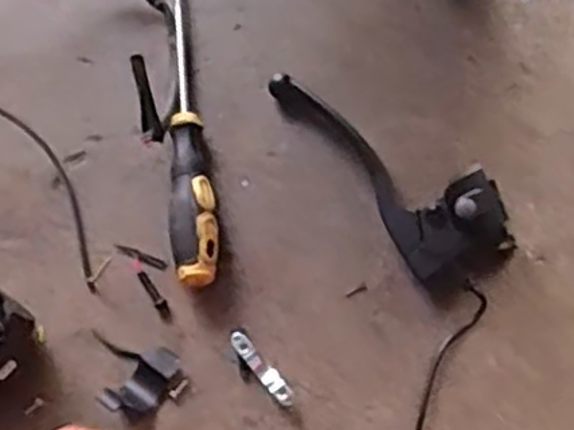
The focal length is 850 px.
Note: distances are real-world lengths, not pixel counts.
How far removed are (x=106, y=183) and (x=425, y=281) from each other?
0.706 feet

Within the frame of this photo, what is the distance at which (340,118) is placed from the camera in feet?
1.81

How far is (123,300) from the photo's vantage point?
1.723ft

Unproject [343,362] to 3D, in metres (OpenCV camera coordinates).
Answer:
(0.033, 0.087, 0.496)

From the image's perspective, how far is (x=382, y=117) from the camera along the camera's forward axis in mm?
556

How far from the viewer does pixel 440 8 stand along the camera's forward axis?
22.87 inches

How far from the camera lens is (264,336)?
50.1 cm

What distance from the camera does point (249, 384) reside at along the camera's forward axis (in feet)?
1.62

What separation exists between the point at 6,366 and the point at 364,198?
23.2 cm

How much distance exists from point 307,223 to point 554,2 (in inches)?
9.27

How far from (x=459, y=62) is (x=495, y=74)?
0.03 m

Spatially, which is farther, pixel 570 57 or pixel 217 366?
pixel 570 57

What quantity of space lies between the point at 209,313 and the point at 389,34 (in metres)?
0.23

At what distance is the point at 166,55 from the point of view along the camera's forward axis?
0.58 metres

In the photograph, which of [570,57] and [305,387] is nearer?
[305,387]

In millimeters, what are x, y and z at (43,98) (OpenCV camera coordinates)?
(-162, -78, 582)

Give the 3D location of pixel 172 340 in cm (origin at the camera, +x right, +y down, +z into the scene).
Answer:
(-6.8, 7.5, 51.0)

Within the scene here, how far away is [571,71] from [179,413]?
337mm

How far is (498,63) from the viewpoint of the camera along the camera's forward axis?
56.3 cm

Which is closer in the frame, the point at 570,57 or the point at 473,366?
the point at 473,366

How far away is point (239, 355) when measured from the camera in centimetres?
48.9
